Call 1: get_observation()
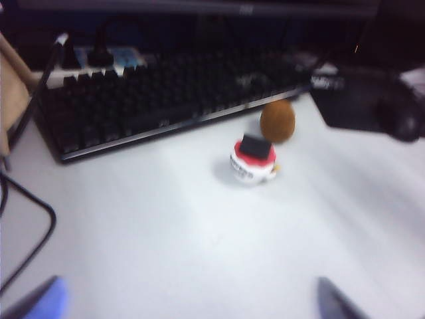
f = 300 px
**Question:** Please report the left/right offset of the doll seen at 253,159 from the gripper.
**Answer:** right: 1.9 inches

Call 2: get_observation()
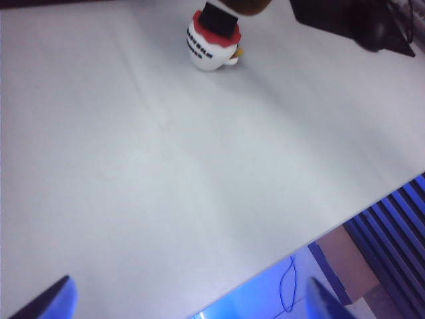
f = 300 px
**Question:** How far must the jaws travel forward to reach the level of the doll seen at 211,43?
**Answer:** about 9.6 inches

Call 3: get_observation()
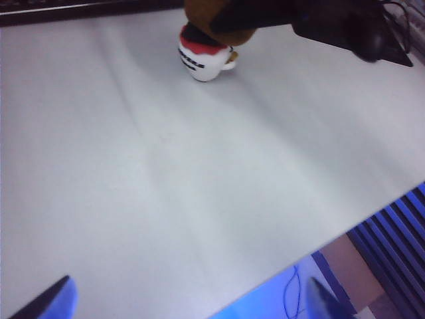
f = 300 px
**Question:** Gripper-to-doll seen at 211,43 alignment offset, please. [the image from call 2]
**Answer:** right: 0.0 inches; up: 1.4 inches

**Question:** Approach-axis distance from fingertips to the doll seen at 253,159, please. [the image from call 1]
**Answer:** about 9.3 inches

